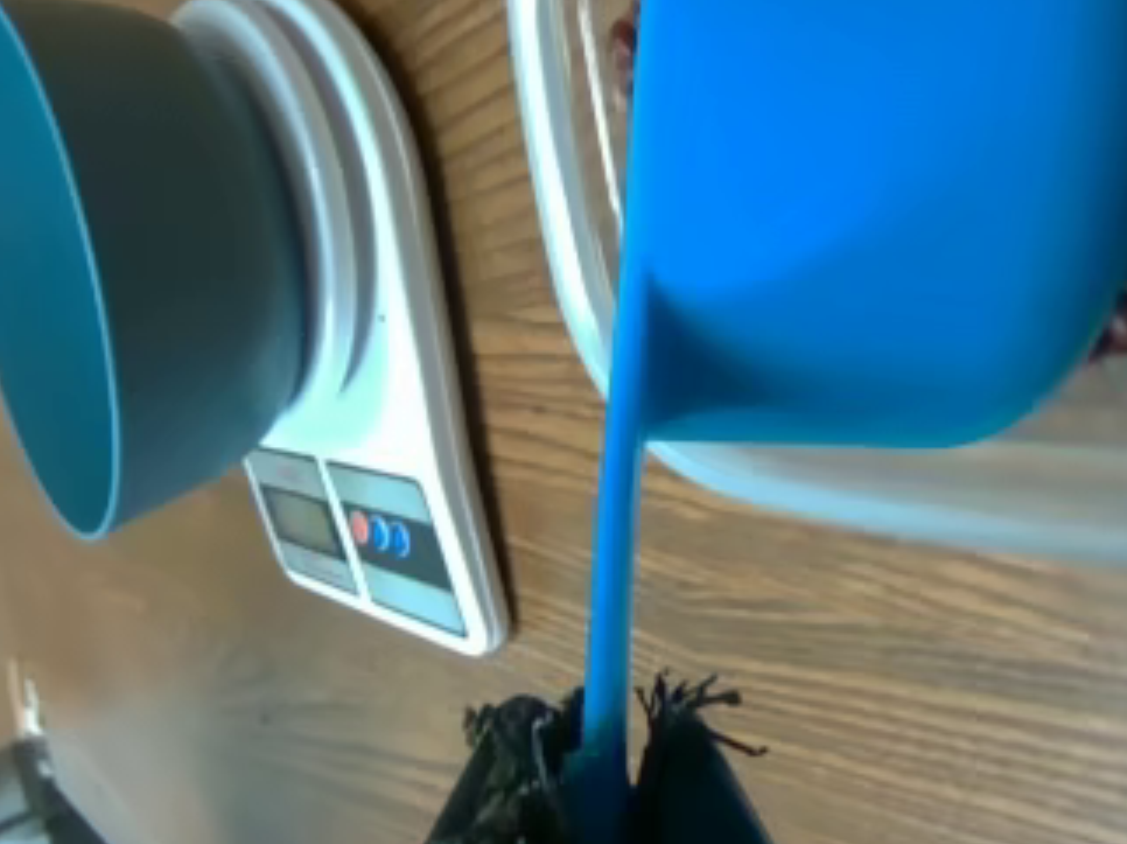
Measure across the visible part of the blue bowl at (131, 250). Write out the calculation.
Actual size ~ 13.5 cm
Edge pixels: (65, 3), (192, 484)
Apparent size = sqrt((192 - 65)**2 + (484 - 3)**2) = 497 px
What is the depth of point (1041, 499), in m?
0.132
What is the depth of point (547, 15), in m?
0.179
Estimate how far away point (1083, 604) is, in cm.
21.0
